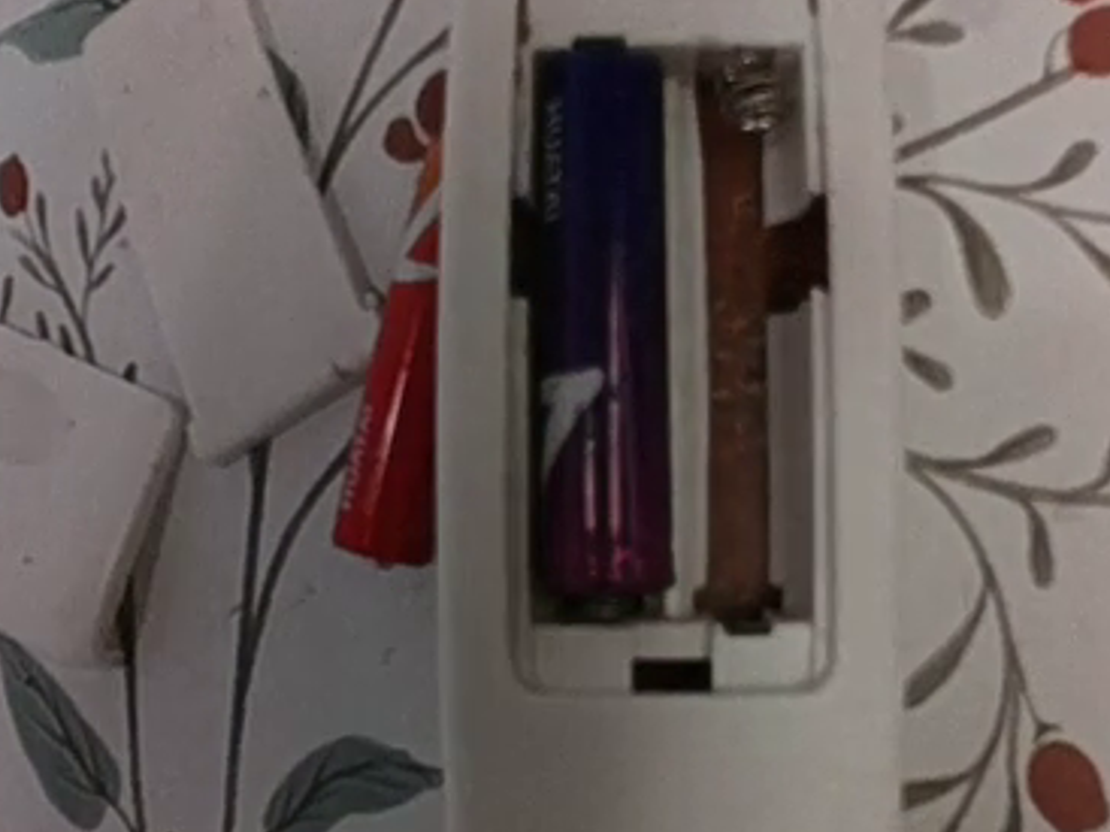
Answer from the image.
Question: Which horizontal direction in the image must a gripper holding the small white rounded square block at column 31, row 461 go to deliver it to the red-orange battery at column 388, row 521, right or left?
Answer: right

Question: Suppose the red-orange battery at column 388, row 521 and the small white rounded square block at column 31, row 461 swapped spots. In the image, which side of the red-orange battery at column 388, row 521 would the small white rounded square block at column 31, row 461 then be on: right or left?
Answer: right

